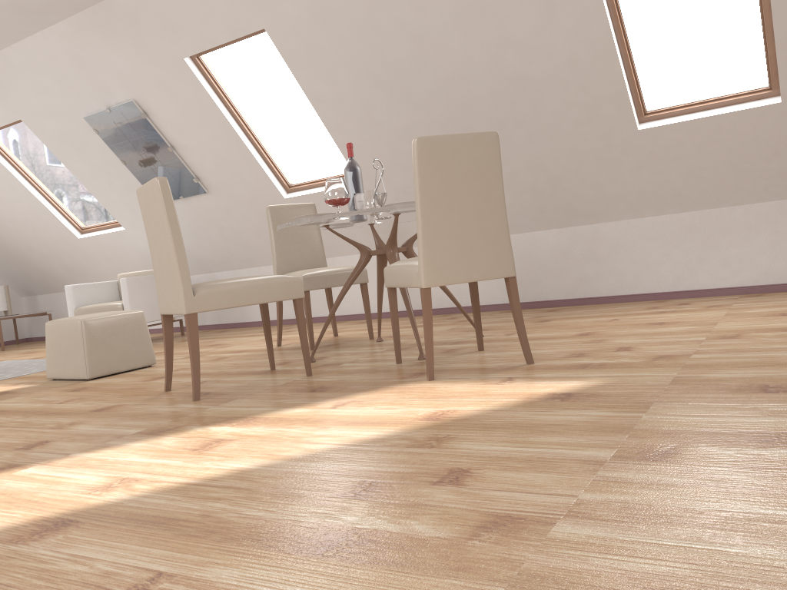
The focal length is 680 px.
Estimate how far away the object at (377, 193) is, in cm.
386.7
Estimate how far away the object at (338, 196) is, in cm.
344.7
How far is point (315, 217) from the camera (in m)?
3.579
